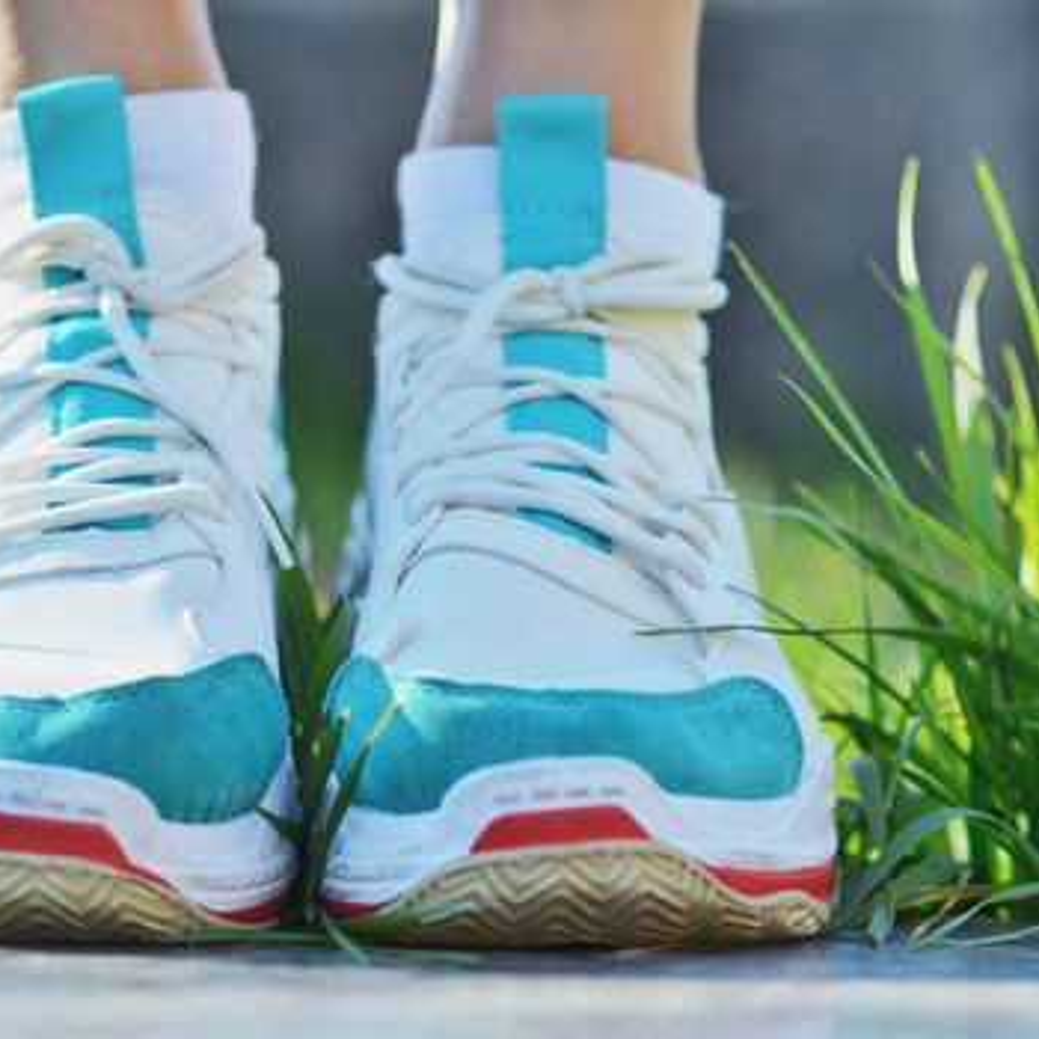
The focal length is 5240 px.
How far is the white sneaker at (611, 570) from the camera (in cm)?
105.0
